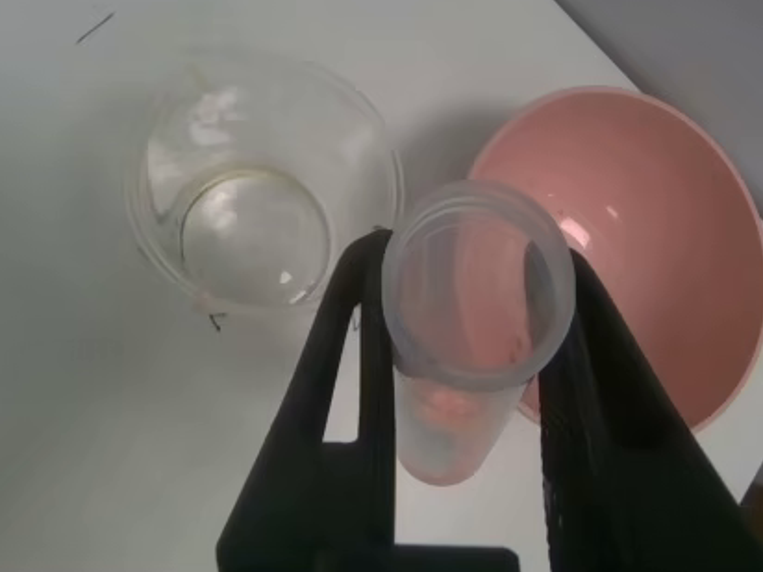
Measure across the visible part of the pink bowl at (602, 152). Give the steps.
True size ~ 14.3 cm
Edge pixels: (541, 99), (758, 349)
Size in pixels = sqrt((758 - 541)**2 + (349 - 99)**2) = 331 px
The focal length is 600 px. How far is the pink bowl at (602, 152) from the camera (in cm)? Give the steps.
Depth = focal length * true size / size in pixels = 600 * 14.3 / 331 = 25.9 cm
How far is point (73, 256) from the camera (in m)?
0.25
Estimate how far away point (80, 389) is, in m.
0.24
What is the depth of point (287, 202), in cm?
27.7
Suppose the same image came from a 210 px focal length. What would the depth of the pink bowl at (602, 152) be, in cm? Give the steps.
Depth = focal length * true size / size in pixels = 210 * 14.3 / 331 = 9.1 cm
